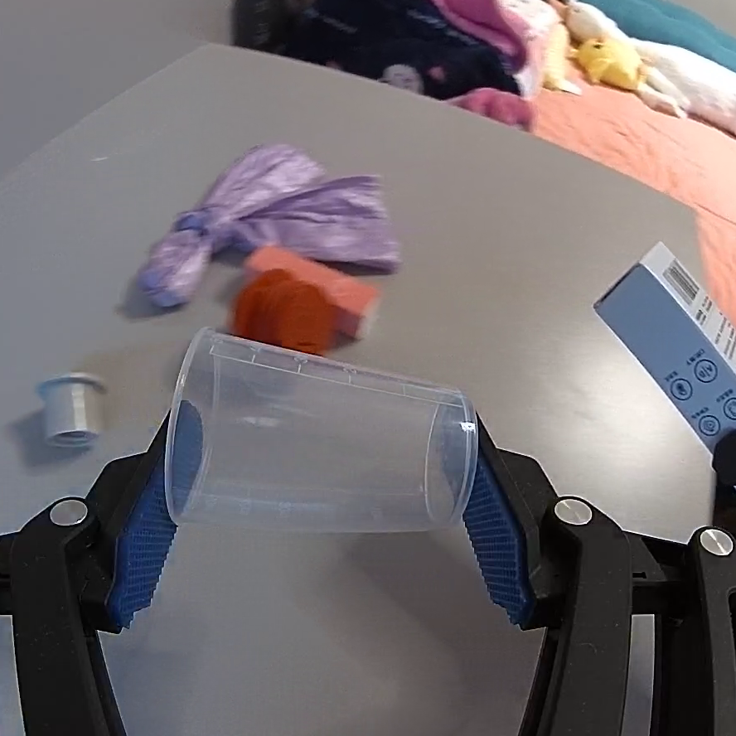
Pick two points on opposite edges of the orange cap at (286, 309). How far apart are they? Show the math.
Actual size ≈ 4.3 cm
Endpoints: (238, 297), (334, 321)
Size in the image = √((334 - 238)² + (321 - 297)²) = 99 px
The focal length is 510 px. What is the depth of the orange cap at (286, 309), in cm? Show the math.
Distance = focal length × actual size / size in the image = 510 × 4.3 / 99 = 22.2 cm
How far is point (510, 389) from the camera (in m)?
0.238
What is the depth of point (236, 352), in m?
0.094
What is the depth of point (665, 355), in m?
0.136
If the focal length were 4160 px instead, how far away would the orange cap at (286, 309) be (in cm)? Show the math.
Distance = focal length × actual size / size in the image = 4160 × 4.3 / 99 = 180.7 cm
